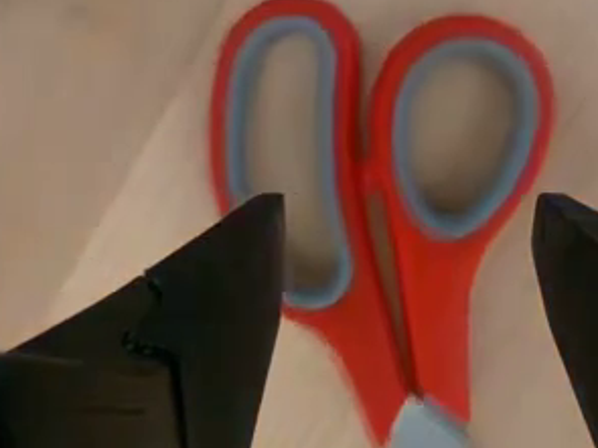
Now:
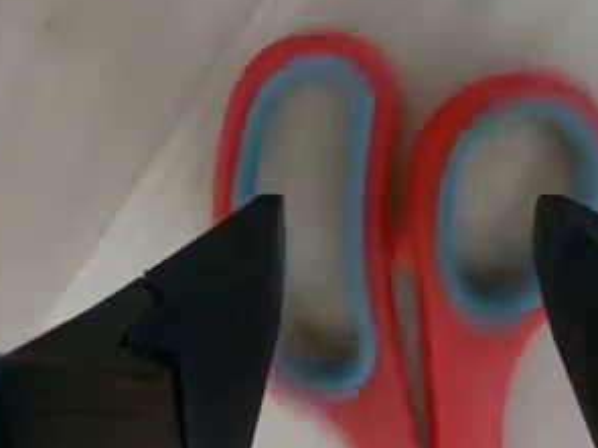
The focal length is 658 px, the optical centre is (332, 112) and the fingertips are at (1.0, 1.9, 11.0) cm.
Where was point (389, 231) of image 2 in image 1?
[357, 162]
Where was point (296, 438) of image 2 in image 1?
[288, 348]
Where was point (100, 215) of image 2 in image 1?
[116, 170]
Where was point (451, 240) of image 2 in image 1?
[410, 166]
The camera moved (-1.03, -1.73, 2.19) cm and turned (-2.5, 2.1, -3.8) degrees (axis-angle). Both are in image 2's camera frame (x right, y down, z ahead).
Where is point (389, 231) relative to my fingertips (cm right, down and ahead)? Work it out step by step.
In image 1: (357, 162)
Lens distortion: small
Without the rotation = (357, 162) rotated by (2.5, -2.1, 3.8) degrees = (330, 134)
Shift in y = 134 − 231 = -97 px
Pixels from centre = 134 − 112 = 22 px
Depth = (focal length × move down − pixels from centre × move ahead) / shift = (658 × (-1.73) − 22 × 2.19) / (-97) = (-1138.34 − 48.18) / (-97) = -1186.52 / (-97) = 12.2 cm
Right of the camera = (x − centre x) × depth / focal length = (389 − 332) × 12.2 / 658 = 1.1 cm
Down from the camera = (y − centre y) × depth / focal length = (231 − 112) × 12.2 / 658 = 2.2 cm
Offset = (right, down, depth) − fingertips = (1.1, 2.2, 12.2) − (1.0, 1.9, 11.0) = (0.1, 0.3, 1.2) cm
Would the fingertips close on that exact spot? maybe
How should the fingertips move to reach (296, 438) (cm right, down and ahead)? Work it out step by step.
In image 1: (288, 348)
Lens distortion: small
Without the rotation = (288, 348) rotated by (2.5, -2.1, 3.8) degrees = (250, 313)
Shift in y = 313 − 438 = -125 px
Pixels from centre = 313 − 112 = 201 px
Depth = (focal length × move down − pixels from centre × move ahead) / shift = (658 × (-1.73) − 201 × 2.19) / (-125) = (-1138.34 − 440.19) / (-125) = -1578.53 / (-125) = 12.6 cm
Right of the camera = (x − centre x) × depth / focal length = (296 − 332) × 12.6 / 658 = -0.7 cm
Down from the camera = (y − centre y) × depth / focal length = (438 − 112) × 12.6 / 658 = 6.2 cm
Offset = (right, down, depth) − fingertips = (-0.7, 6.2, 12.6) − (1.0, 1.9, 11.0) = (-1.7, 4.3, 1.6) cm
Would the fingertips close on that exact spot? no
